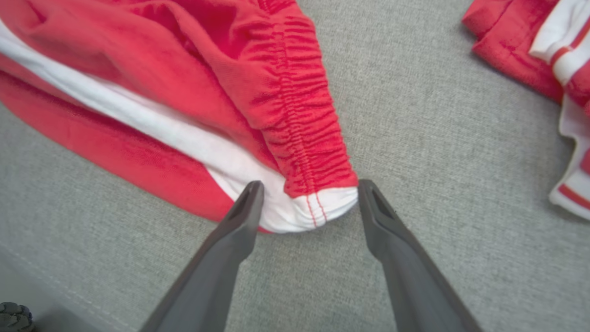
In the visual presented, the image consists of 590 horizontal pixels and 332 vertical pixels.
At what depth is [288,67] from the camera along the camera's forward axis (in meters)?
0.088

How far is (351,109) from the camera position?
0.119 m

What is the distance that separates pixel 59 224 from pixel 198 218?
86mm

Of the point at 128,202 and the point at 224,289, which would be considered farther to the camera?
the point at 128,202

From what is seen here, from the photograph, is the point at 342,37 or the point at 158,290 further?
the point at 342,37

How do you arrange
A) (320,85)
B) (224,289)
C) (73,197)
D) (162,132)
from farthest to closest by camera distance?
(73,197), (162,132), (320,85), (224,289)

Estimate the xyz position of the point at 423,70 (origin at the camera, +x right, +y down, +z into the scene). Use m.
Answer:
(0.067, -0.050, 0.123)

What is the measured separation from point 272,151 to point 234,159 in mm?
25

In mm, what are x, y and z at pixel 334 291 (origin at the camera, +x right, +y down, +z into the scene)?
(16, 52, 98)

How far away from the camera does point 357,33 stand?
13.6cm

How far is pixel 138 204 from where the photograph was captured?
4.82 inches

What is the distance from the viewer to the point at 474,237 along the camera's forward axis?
0.094 meters

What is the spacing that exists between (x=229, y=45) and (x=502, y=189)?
127 mm

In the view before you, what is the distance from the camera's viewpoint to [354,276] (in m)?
0.098

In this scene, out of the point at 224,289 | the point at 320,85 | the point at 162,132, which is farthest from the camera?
the point at 162,132

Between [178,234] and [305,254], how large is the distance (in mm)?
61

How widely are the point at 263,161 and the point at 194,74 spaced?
0.151 ft

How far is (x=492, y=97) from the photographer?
0.113m

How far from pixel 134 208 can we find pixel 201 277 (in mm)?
83

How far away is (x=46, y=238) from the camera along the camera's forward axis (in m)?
0.134

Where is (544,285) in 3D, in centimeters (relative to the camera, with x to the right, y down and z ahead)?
(9.6, 4.6, 8.6)

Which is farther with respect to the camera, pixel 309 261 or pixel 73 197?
pixel 73 197

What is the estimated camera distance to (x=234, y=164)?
0.106 m
